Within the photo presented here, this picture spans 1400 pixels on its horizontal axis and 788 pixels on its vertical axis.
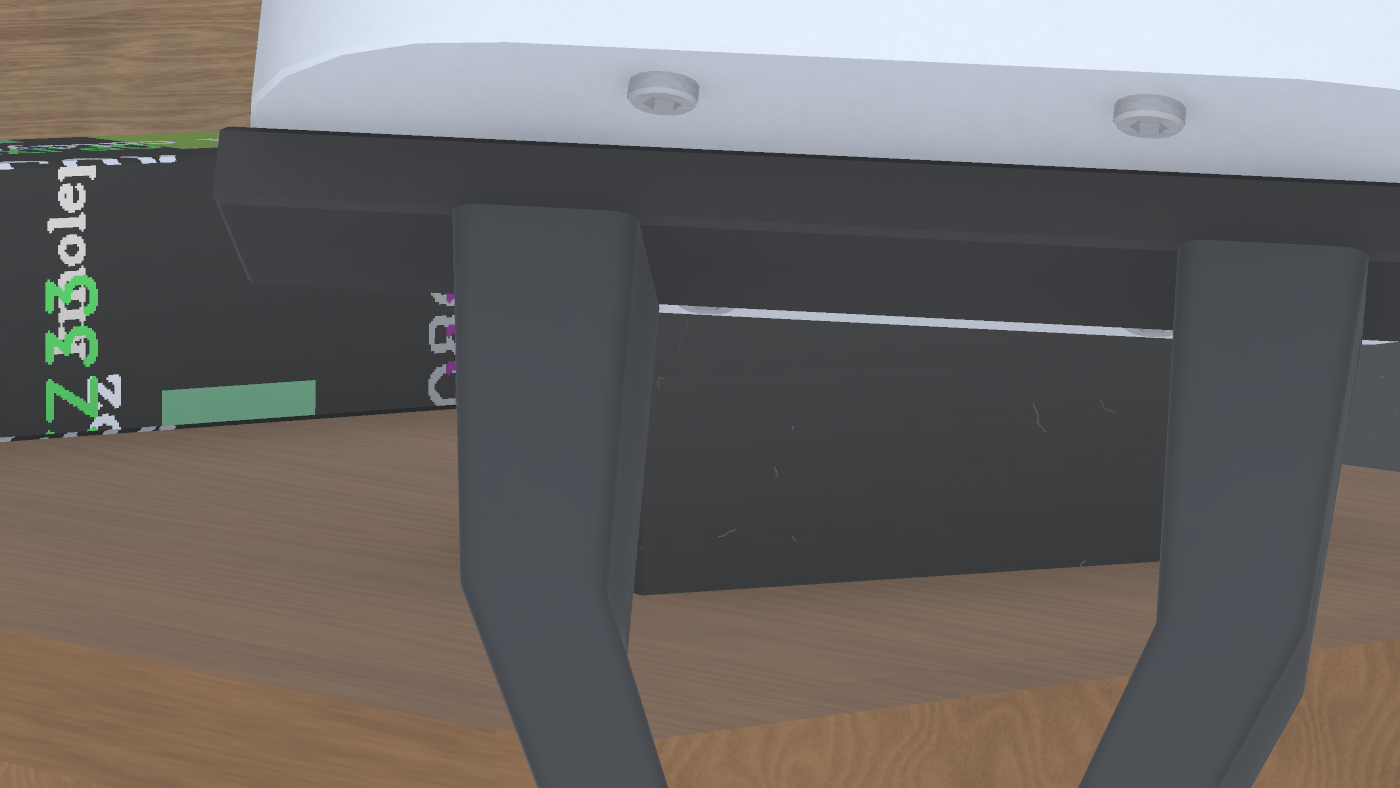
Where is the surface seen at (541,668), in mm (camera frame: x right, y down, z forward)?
(-11, 19, 437)

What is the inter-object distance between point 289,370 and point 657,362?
19.3cm

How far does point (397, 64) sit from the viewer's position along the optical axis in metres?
0.439

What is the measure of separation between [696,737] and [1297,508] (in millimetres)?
253

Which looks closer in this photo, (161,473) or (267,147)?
(267,147)

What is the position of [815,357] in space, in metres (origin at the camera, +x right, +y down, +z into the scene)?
(0.015, -0.005, 0.799)

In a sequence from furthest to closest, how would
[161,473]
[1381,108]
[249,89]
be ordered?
[249,89] > [161,473] > [1381,108]

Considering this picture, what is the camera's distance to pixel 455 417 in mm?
982

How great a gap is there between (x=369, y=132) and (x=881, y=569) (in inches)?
14.19

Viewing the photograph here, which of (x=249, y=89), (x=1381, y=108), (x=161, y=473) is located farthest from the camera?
(x=249, y=89)

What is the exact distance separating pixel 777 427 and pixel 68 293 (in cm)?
18.4

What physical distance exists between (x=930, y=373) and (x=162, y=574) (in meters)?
0.102

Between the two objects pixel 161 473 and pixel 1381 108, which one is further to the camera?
pixel 161 473

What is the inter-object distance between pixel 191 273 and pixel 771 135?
52.1 centimetres

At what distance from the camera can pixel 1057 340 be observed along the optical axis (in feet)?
2.677

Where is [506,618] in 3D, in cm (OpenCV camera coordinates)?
(-1.4, 1.6, 43.9)

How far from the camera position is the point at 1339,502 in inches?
35.02

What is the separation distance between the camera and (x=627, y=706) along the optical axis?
43.6 cm

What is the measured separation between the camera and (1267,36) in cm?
42.9

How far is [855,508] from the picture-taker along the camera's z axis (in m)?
0.804

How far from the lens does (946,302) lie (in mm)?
459

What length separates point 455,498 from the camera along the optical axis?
88.4 cm
